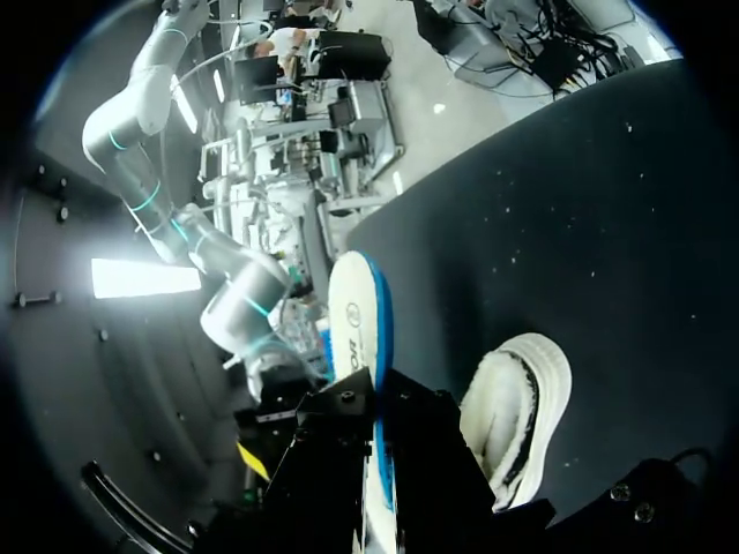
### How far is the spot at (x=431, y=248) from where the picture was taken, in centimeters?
30.3

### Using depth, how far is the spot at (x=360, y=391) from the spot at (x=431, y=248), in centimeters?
24.6

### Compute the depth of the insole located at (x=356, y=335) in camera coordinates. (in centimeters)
11.5

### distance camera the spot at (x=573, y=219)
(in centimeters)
12.0

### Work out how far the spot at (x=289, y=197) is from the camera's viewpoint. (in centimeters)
388.9

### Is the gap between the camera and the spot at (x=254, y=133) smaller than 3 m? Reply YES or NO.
YES.

